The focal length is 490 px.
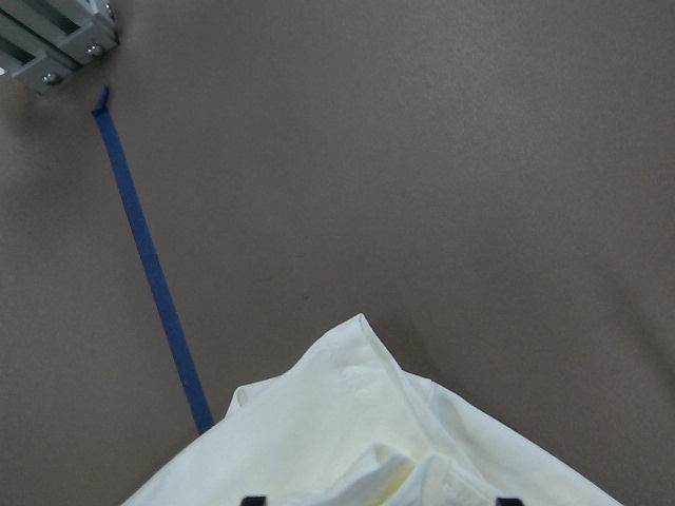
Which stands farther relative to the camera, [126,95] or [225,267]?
[126,95]

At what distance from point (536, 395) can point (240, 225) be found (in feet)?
0.538

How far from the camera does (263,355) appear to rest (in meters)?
0.244

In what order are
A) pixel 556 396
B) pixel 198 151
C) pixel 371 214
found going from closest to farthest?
pixel 556 396 → pixel 371 214 → pixel 198 151

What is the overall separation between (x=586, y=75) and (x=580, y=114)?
0.76 inches

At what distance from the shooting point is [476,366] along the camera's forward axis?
21.7cm

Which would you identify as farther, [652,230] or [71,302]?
[71,302]

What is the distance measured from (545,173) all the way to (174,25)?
22.5 cm

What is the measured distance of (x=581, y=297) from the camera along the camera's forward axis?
0.211 meters

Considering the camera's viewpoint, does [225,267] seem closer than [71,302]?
Yes

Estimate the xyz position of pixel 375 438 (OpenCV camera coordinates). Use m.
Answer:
(0.016, 0.080, 0.209)

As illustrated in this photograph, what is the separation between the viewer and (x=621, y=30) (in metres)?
0.224

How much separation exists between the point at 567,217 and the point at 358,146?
0.105 meters

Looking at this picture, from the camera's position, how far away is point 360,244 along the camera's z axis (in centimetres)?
24.1

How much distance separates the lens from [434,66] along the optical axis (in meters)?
0.245

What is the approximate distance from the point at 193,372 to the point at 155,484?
5.4 centimetres

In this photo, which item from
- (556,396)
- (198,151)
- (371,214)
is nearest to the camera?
(556,396)

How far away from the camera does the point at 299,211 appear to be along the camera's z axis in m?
0.251

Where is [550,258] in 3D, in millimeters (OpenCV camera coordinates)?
(94, 3, 217)

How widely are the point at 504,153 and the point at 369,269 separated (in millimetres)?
84

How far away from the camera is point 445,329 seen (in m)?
0.223

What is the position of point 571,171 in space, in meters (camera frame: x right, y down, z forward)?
(0.105, -0.036, 0.221)

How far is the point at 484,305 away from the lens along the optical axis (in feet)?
0.724
